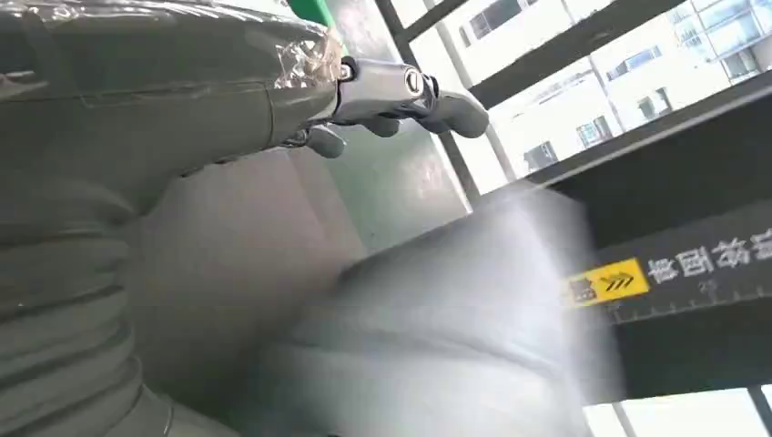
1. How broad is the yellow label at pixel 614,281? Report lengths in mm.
21 mm
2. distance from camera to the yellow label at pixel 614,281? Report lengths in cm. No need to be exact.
23 cm
